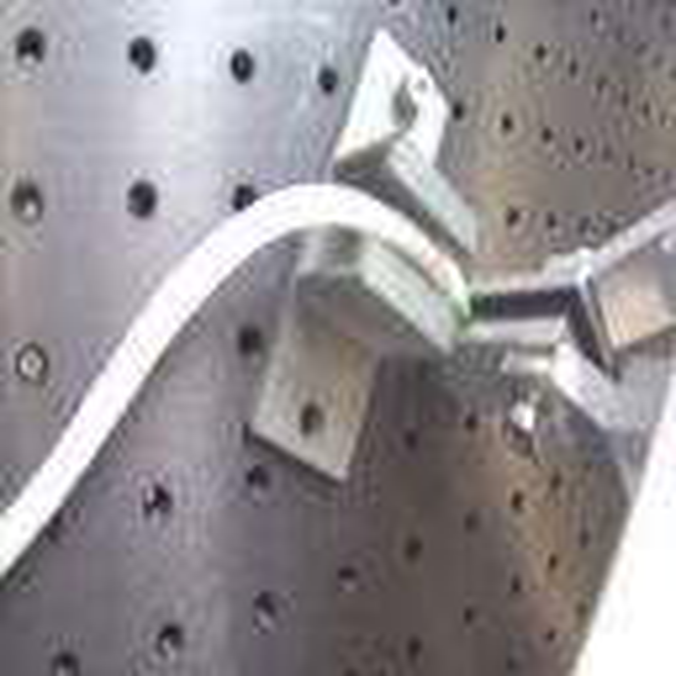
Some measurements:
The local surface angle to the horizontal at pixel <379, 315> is 89 degrees.
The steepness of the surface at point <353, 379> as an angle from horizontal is 1 degree.
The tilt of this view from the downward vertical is 35 degrees.
